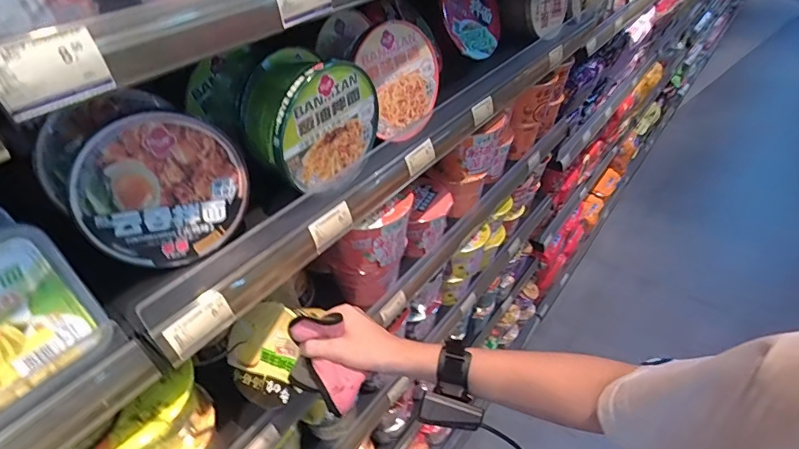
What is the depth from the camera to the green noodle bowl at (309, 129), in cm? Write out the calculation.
Edges: (304, 48), (304, 193)
Physical size parallel to the image plane ≈ 18.0 cm
Apparent size = 193 - 48 = 145 px
Focal length ≈ 440 px
Depth = focal length * physical size / apparent size = 440 * 18.0 / 145 = 54.6 cm
